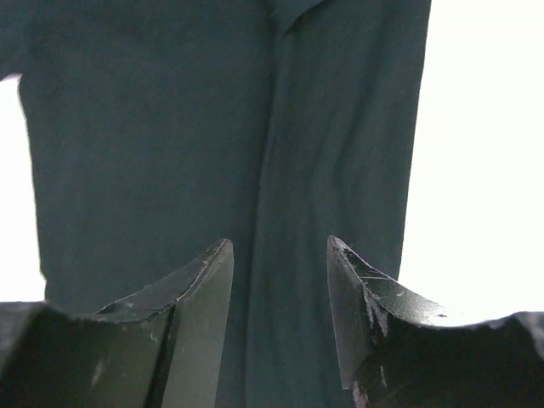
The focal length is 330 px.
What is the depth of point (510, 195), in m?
0.269
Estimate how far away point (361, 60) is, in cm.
26.1
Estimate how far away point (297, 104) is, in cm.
27.3
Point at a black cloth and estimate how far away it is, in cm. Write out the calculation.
Pixel: (191, 122)
Edges: (36, 204), (405, 204)
Span in the image = 405 - 36 = 369 px
True span ~ 34.8 cm
Depth = focal length * true span / span in the image = 330 * 34.8 / 369 = 31.1 cm
